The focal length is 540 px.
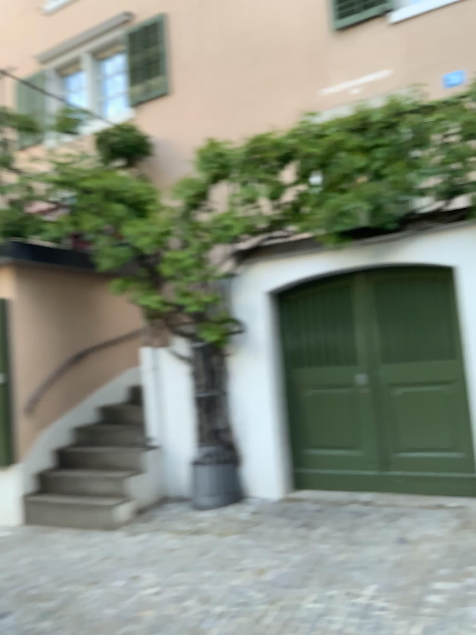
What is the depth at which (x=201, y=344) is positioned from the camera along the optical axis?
4.96m

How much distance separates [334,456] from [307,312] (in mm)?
1284

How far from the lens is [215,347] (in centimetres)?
499

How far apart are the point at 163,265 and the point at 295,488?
2.35 meters

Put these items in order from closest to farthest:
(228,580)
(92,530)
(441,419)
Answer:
(228,580) → (441,419) → (92,530)

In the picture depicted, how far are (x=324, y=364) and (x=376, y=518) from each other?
1365mm

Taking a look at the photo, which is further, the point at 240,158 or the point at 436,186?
the point at 240,158

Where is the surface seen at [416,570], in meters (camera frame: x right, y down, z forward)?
(1.04, 1.50, 3.11)

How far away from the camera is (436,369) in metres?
4.30

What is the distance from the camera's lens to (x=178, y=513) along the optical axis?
467cm

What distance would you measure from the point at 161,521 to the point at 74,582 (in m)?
1.05

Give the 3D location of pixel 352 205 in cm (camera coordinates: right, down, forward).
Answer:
(92, -83, 428)

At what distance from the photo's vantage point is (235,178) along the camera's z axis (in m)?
4.80

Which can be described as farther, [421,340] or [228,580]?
[421,340]

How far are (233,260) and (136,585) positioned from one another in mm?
2773

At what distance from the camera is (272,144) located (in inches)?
185

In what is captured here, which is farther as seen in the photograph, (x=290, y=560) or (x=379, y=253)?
(x=379, y=253)

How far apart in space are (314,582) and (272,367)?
206 cm

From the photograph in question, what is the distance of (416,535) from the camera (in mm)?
3547

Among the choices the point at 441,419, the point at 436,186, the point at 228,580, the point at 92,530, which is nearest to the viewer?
the point at 228,580

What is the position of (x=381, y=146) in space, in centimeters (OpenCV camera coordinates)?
(117, -132, 433)

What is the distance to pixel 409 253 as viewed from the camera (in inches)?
168

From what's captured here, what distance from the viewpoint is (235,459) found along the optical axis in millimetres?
4934
